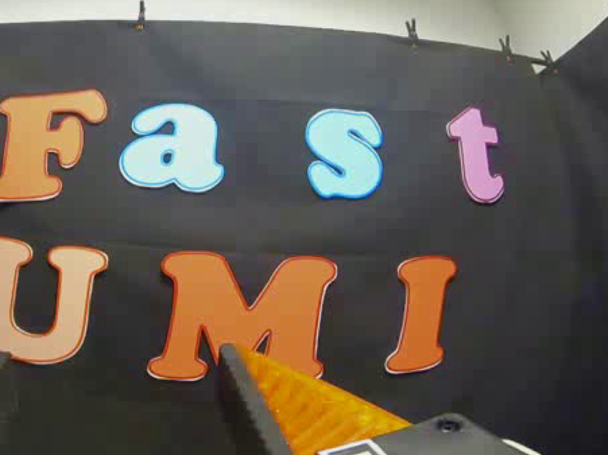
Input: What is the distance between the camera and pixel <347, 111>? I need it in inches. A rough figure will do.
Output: 38
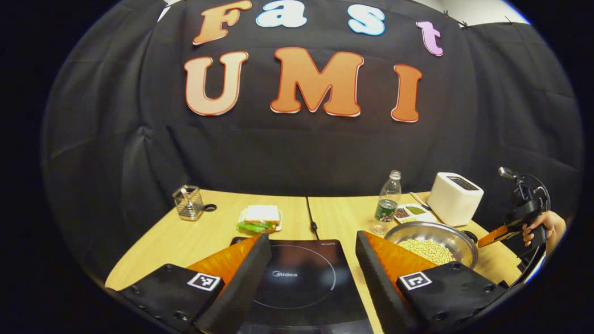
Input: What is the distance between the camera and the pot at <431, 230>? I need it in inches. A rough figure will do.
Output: 16
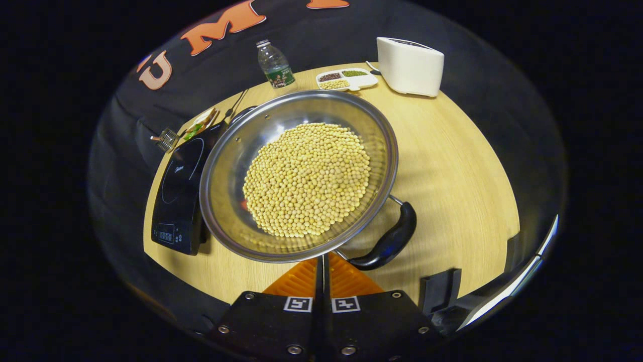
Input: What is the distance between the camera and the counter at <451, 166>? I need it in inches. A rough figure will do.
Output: 8
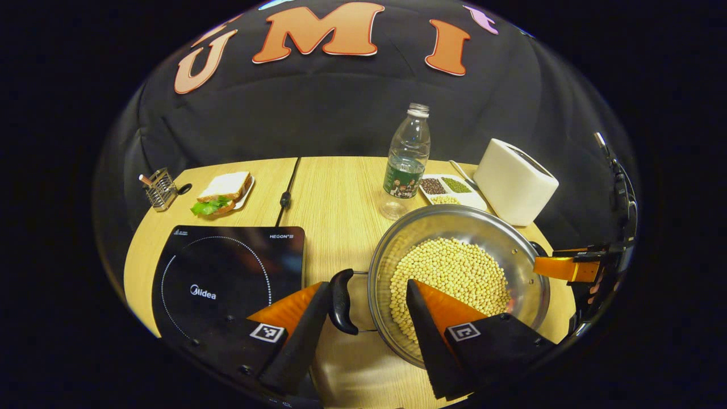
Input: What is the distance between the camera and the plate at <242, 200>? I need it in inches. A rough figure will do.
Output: 13
